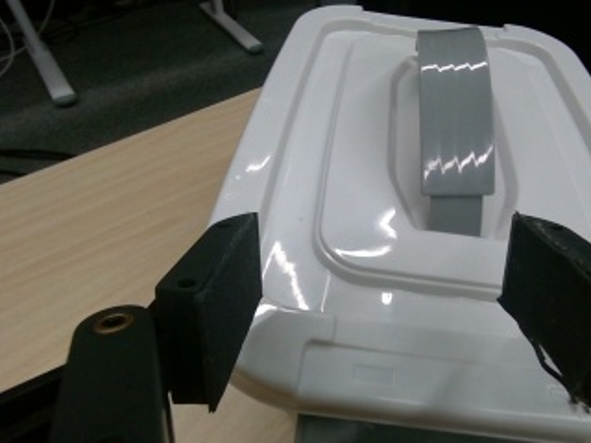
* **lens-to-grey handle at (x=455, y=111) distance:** 0.14m
